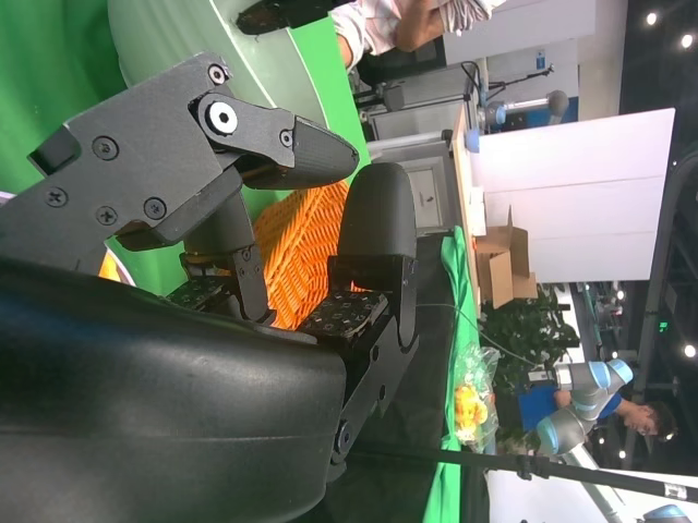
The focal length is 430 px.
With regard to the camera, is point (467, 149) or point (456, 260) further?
point (467, 149)

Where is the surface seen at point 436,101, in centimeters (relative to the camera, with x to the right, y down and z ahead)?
(50.8, -97.7, 260.6)

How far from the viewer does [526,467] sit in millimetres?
797

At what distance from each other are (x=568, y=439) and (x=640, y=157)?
180.5 centimetres

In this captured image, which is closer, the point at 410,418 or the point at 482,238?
the point at 410,418

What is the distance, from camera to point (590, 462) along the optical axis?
1.546 m

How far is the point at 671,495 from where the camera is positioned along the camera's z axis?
0.718 m

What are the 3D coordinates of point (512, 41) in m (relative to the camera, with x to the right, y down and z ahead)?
(1.283, -1.779, 3.419)

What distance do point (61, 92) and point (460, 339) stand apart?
1095 mm

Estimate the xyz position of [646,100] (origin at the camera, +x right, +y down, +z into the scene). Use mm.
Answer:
(3025, -1655, 4346)

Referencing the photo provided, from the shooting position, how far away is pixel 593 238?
2.849m

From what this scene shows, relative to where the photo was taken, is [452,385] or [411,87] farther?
[411,87]

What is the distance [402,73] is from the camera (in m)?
1.451

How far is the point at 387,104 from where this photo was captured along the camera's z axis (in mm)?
1273

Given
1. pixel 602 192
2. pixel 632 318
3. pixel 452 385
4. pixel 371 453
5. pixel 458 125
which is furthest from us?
pixel 632 318

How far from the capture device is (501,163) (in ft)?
8.675

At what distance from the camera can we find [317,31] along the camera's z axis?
0.672 m

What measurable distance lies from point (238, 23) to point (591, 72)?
506.5 centimetres

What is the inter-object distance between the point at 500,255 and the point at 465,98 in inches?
39.13

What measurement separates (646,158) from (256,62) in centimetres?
276.9

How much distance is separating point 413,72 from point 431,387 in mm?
1040

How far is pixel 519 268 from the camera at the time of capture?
2778 millimetres

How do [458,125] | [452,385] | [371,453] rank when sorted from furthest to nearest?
[458,125], [452,385], [371,453]
